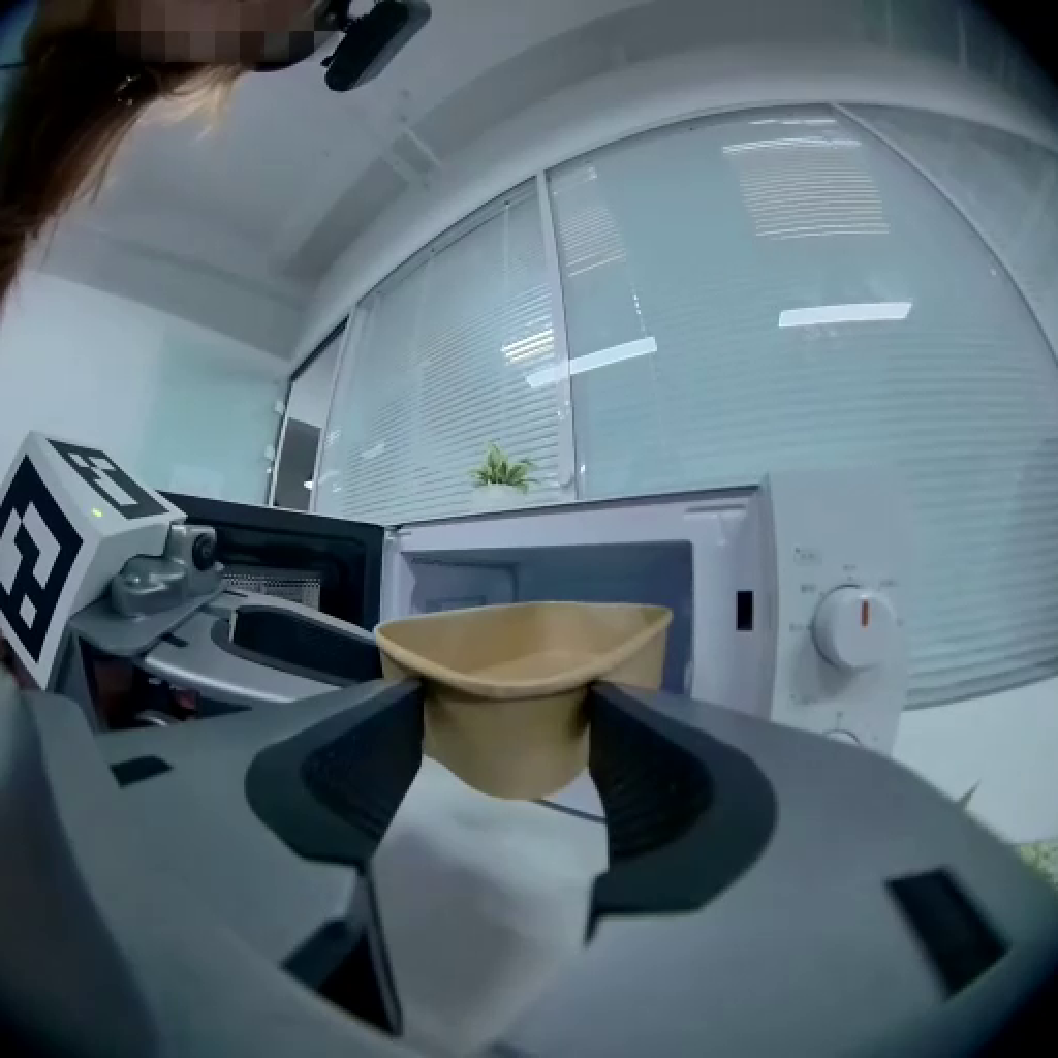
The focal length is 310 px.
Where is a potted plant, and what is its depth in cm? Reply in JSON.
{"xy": [503, 482], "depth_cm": 34.4}
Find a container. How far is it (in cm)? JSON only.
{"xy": [472, 662], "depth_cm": 15.2}
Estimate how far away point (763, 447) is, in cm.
37.5
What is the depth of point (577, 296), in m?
0.596
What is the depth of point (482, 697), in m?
0.082
